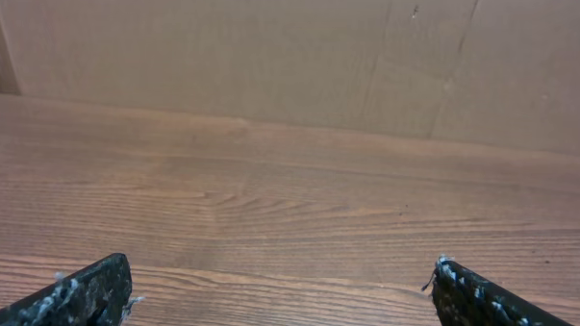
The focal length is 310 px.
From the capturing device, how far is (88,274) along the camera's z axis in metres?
0.076

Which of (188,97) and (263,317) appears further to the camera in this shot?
(188,97)

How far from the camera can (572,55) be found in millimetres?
568

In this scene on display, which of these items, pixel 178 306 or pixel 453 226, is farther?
pixel 453 226

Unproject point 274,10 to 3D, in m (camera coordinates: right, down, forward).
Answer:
(-0.027, -0.261, 0.532)

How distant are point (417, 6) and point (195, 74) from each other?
1.345ft

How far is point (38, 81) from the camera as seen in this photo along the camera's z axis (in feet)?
1.919

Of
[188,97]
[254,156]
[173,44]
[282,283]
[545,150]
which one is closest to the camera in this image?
[282,283]

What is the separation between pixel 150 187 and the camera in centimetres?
39.6

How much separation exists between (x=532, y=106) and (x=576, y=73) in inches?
3.37

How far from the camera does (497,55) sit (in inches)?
22.34

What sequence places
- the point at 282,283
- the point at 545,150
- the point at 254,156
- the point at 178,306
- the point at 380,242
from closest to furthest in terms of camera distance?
the point at 178,306 < the point at 282,283 < the point at 380,242 < the point at 254,156 < the point at 545,150

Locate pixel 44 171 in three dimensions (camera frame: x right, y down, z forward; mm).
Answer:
(-318, 11, 398)

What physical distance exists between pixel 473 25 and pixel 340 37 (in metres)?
0.232

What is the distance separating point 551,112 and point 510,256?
1.381 ft

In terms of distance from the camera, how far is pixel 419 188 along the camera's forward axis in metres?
0.469

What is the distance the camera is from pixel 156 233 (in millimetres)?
328

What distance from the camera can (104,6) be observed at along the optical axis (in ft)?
1.726

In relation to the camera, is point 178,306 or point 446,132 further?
point 446,132

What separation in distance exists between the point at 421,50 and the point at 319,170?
300mm

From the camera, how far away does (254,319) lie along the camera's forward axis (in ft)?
0.845

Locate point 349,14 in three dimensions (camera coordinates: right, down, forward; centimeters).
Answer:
(10.2, -25.5, 53.6)

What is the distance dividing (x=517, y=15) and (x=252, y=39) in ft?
1.514
